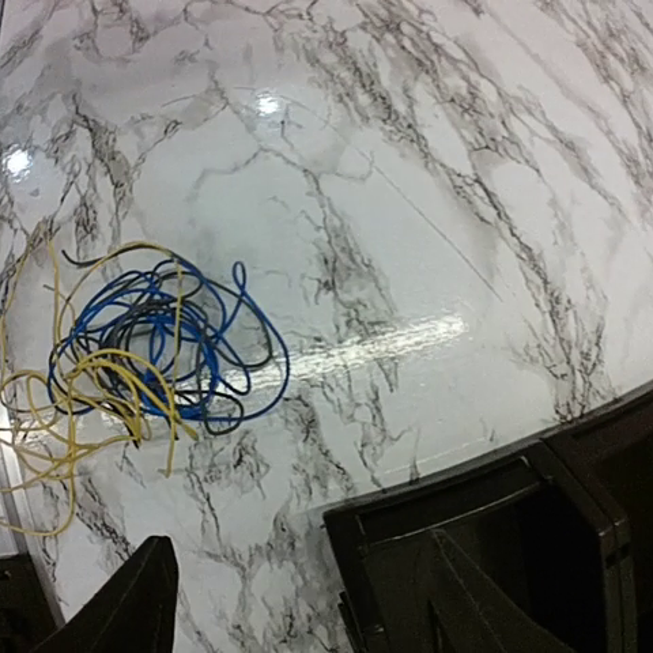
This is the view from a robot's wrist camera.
How far away is the black three-compartment bin seen at 591,538 from the hand's fingertips?
15.6 cm
